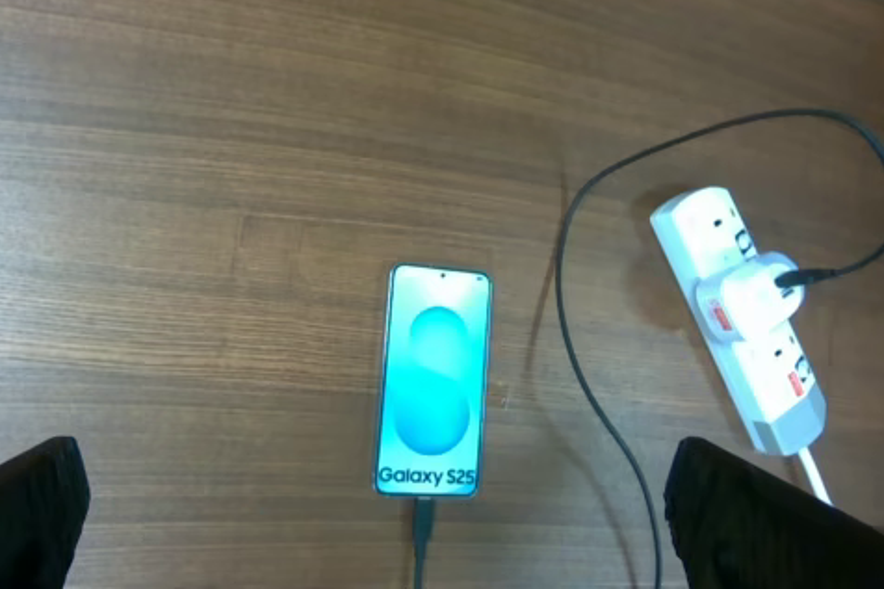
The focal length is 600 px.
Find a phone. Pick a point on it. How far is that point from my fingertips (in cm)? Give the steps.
Where the fingertips would meet: pixel (377, 469), depth ≈ 9.5 cm
Phone: pixel (439, 301), depth ≈ 39.8 cm
Forward = object depth - fingertip depth = 39.8 - 9.5 = 30.3 cm
Right of the fingertips ≈ 3.8 cm
Down from the fingertips ≈ -0.4 cm
Total distance = √(forward² + right² + down²) = √(30.3² + 3.8² + (-0.4)²) = 30.5 cm
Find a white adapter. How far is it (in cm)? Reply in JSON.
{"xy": [740, 303], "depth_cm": 40.7}
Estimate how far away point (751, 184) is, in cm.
49.4
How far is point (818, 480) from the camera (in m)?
0.456
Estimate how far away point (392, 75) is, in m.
0.419
